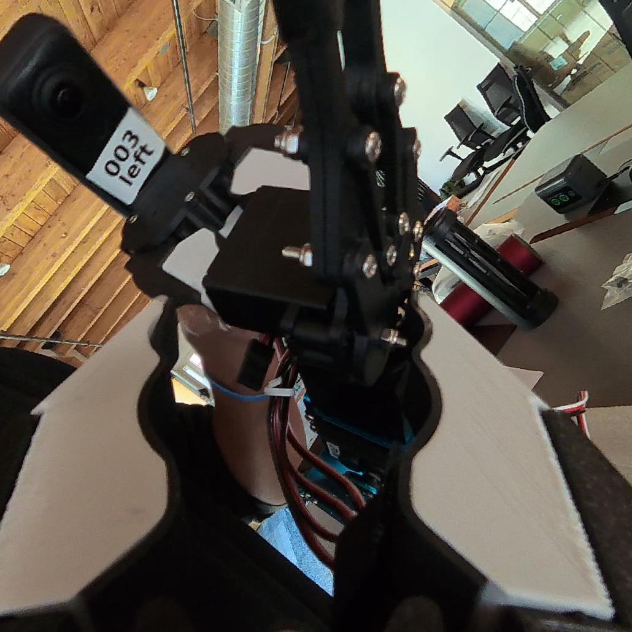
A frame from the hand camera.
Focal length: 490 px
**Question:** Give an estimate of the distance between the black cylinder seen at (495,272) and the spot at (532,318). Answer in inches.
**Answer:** 2.9 in

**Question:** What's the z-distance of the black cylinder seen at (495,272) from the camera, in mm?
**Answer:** 606 mm

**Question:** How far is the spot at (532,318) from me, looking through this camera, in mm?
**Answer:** 615 mm

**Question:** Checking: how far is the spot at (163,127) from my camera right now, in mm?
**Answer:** 4814 mm

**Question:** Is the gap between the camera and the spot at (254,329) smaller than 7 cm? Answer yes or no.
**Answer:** no

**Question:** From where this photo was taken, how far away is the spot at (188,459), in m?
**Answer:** 0.413 m

